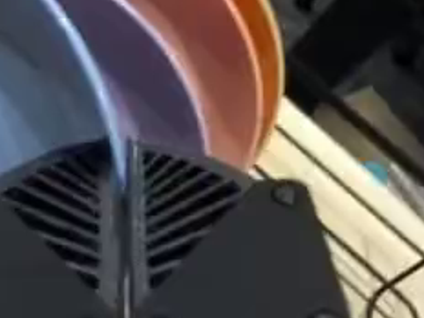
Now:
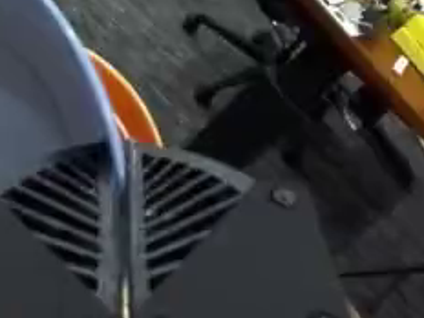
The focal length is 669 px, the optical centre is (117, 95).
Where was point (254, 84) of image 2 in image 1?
out of view
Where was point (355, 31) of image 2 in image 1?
out of view
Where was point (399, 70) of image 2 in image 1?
out of view
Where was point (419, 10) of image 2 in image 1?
out of view
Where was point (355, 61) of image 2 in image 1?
out of view
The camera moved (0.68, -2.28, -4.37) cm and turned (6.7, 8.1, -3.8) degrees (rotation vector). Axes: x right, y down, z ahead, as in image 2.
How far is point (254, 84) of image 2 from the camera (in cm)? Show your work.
Same point in image 1: out of view, so can't triangulate
Depth: about 162.3 cm
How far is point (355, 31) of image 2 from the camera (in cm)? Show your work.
Same point in image 1: out of view, so can't triangulate
Depth: about 140.9 cm
